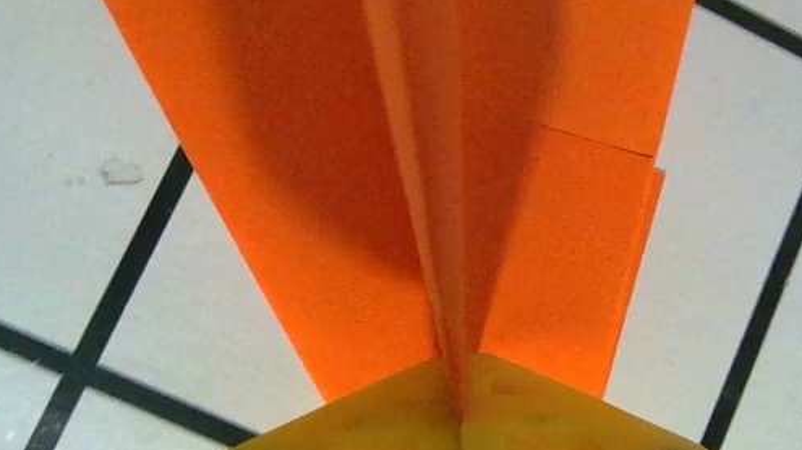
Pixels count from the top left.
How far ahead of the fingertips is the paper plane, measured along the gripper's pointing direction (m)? 0.037
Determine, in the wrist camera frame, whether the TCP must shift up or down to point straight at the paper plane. up
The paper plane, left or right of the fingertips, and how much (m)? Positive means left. 0.007
